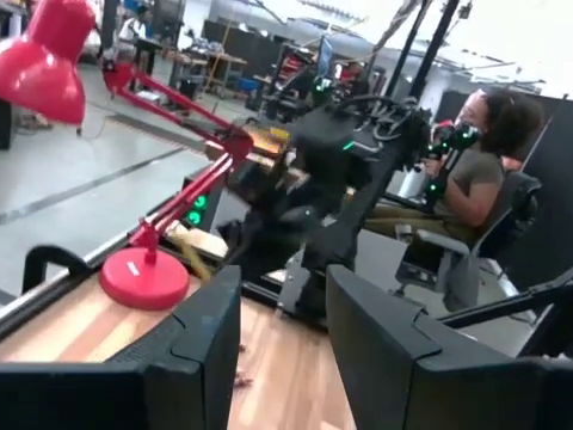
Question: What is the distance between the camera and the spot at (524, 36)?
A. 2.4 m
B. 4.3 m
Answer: B

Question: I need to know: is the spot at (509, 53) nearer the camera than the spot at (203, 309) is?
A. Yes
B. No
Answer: B

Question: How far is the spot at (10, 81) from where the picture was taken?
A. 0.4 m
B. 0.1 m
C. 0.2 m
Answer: A

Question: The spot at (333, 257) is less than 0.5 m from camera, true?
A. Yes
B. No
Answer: B

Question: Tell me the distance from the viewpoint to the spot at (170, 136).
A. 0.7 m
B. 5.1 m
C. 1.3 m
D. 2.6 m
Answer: B

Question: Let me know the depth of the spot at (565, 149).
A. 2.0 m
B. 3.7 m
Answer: B

